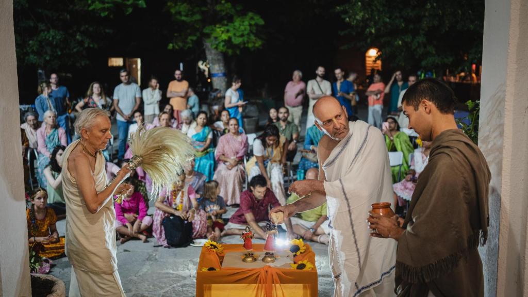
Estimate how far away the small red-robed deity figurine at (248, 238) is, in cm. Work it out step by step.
Opposite edges: (247, 226), (247, 250)
Actual size ≈ 21.6 cm
Size in pixels = 250 − 226 = 24 px
Focal length ≈ 520 px
Depth = focal length × actual size ÷ size in pixels = 520 × 21.6 ÷ 24 = 468.0 cm
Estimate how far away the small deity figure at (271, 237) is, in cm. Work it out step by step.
Opposite edges: (271, 223), (269, 252)
Actual size ≈ 26.3 cm
Size in pixels = √((271 − 269)² + (252 − 223)²) = 29 px
Depth = focal length × actual size ÷ size in pixels = 520 × 26.3 ÷ 29 = 471.6 cm
